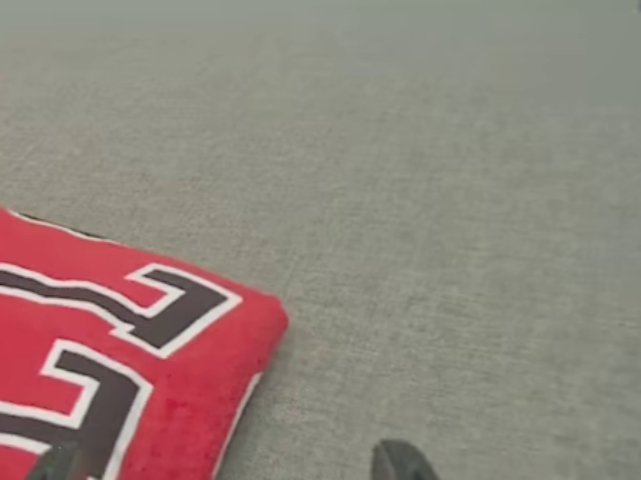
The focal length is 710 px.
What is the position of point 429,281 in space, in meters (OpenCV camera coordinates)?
(0.025, 0.010, 0.176)

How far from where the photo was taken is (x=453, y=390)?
0.486ft

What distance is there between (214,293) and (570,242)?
0.088 meters

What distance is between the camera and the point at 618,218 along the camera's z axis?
0.615 feet

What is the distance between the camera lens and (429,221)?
195 millimetres

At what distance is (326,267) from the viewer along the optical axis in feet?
0.606

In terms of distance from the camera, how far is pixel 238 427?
0.146 metres

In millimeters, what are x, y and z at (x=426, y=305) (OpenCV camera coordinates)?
(24, 15, 169)

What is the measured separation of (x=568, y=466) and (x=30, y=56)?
317mm

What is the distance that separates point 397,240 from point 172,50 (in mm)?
179

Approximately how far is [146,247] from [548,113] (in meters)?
0.125

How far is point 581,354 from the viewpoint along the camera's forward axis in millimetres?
153

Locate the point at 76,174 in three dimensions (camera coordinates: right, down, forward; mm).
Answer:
(-82, -23, 242)

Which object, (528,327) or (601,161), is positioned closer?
(528,327)

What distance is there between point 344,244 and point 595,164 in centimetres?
7.1

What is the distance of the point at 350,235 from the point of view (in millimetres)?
194

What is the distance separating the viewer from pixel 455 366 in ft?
0.503

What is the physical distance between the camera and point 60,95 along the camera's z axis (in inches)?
11.84

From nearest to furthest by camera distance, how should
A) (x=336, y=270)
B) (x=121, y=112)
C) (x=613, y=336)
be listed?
(x=613, y=336), (x=336, y=270), (x=121, y=112)

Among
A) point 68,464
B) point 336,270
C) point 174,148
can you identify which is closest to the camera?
point 68,464

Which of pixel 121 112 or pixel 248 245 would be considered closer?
pixel 248 245

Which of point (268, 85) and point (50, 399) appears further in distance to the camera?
point (268, 85)

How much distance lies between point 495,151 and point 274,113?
0.077 meters
